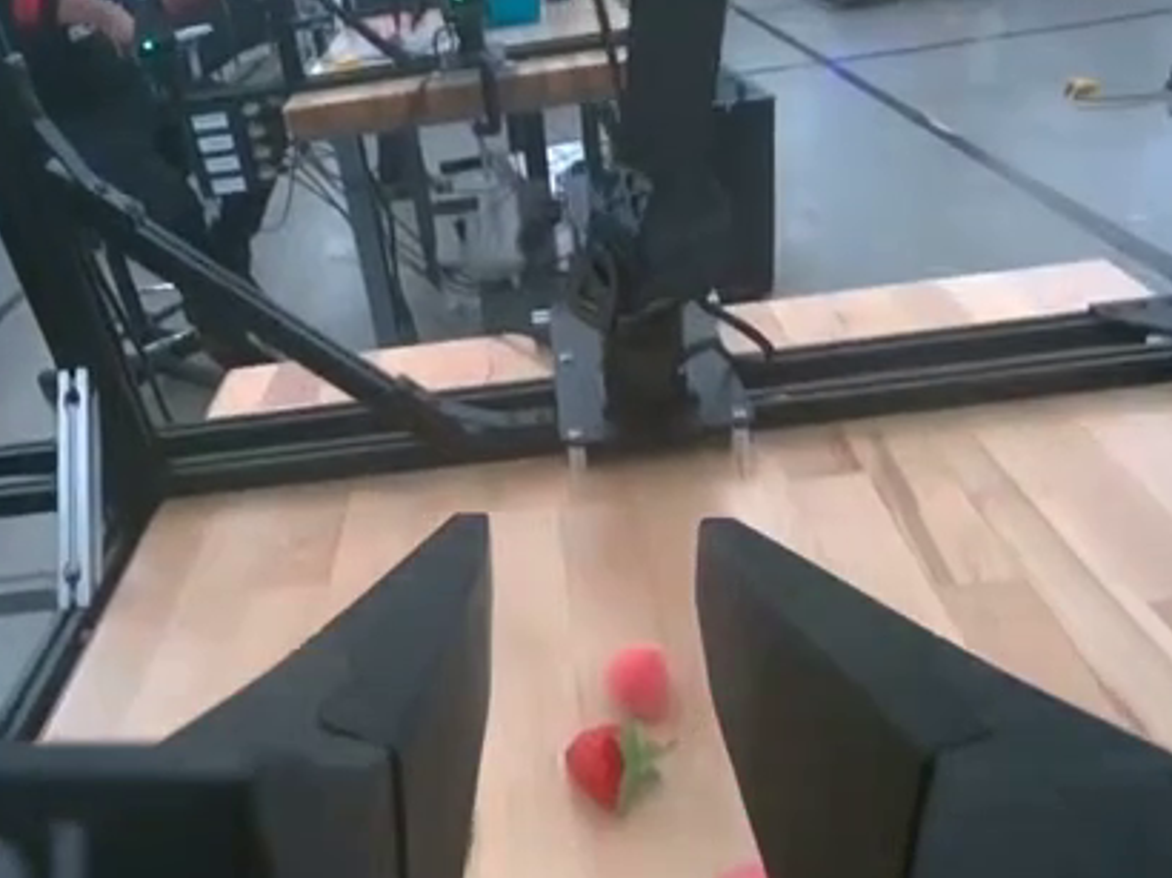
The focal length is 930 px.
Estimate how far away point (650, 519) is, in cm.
56.3
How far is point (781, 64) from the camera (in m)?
4.931
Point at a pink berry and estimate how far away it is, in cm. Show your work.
Pixel: (636, 670)
Edge pixels: (638, 647), (638, 719)
Size in pixels = 719 − 647 = 72 px
Physical size ≈ 3.3 cm
Distance = focal length × physical size / size in pixels = 930 × 3.3 / 72 = 42.6 cm
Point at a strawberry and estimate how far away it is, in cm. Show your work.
Pixel: (610, 756)
Edge pixels: (583, 729), (640, 794)
Size in pixels = √((640 − 583)² + (794 − 729)²) = 86 px
Physical size ≈ 3.8 cm
Distance = focal length × physical size / size in pixels = 930 × 3.8 / 86 = 41.1 cm
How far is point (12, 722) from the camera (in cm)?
48.5
